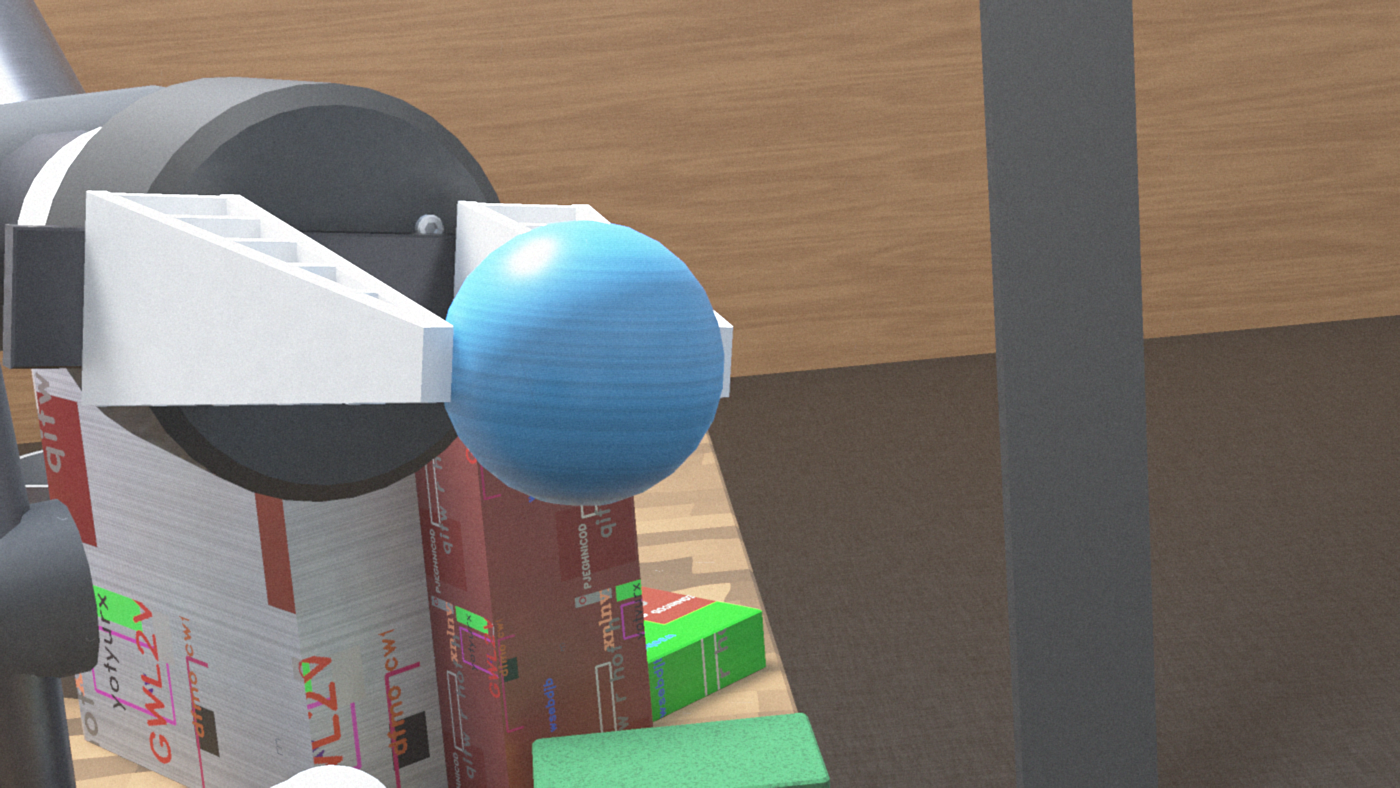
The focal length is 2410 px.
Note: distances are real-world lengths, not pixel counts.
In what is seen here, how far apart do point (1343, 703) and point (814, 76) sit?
1.966 metres

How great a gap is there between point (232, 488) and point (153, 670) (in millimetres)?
112

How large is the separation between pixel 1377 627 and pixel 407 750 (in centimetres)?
222.5

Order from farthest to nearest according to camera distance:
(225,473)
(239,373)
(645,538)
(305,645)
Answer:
(645,538) > (305,645) > (225,473) > (239,373)

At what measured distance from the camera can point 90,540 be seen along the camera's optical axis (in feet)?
3.066

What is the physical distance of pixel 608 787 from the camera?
0.801m

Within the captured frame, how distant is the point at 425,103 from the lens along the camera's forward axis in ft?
14.040

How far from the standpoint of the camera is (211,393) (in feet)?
1.193

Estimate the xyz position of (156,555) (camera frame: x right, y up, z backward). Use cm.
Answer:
(-20.2, -6.0, -89.7)

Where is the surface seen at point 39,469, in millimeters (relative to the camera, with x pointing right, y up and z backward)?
(-288, -33, -1052)

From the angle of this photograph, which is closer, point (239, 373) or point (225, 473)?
point (239, 373)

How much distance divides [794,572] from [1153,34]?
157.6cm

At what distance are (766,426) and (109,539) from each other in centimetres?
316.0

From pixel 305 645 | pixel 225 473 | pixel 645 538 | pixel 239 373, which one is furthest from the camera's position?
pixel 645 538

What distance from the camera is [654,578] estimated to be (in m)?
1.131

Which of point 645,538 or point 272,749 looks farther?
point 645,538

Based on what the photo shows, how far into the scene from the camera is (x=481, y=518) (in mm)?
832

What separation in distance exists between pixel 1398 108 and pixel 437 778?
3876mm

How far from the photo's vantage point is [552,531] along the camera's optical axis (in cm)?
84.9

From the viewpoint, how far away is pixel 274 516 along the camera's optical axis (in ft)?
2.717

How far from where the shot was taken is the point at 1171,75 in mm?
4390

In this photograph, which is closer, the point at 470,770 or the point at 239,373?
the point at 239,373

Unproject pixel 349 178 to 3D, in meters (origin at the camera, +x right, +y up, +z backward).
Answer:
(-0.060, 0.037, -0.416)
